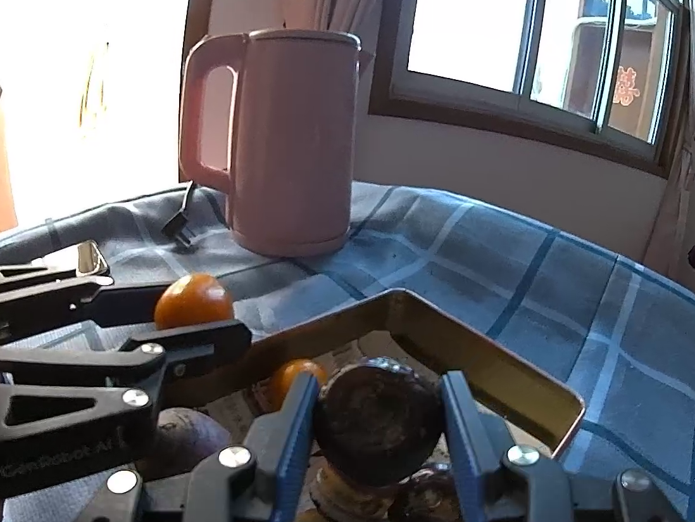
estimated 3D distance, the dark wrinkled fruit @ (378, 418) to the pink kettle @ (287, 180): 12 inches
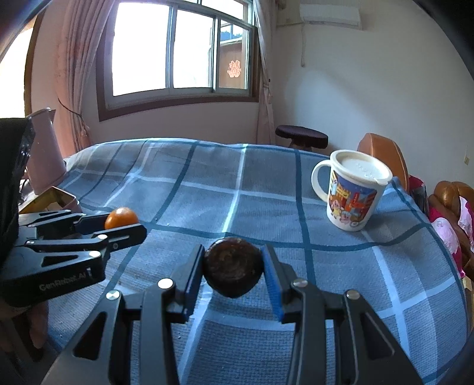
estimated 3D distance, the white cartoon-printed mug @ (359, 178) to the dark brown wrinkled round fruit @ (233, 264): 7 inches
